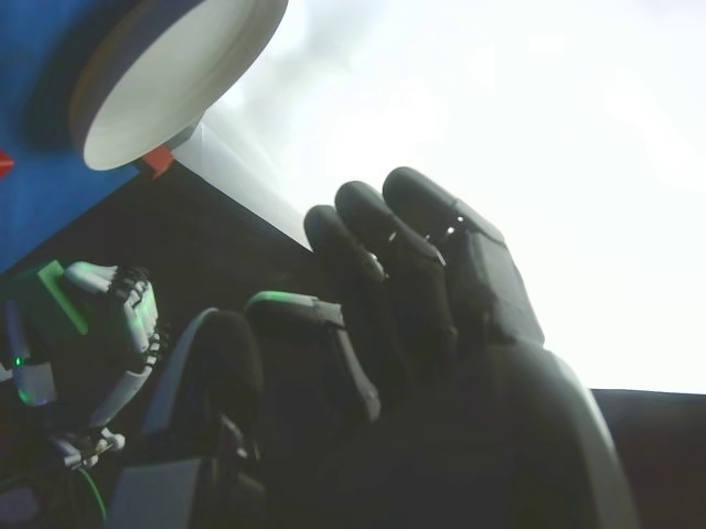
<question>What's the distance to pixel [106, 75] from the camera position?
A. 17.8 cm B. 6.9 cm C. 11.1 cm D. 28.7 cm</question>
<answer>A</answer>
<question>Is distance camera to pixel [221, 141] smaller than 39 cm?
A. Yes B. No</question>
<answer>B</answer>
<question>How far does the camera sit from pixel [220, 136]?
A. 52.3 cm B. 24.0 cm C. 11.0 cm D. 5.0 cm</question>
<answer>A</answer>
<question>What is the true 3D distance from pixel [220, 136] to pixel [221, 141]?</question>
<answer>0.9 cm</answer>
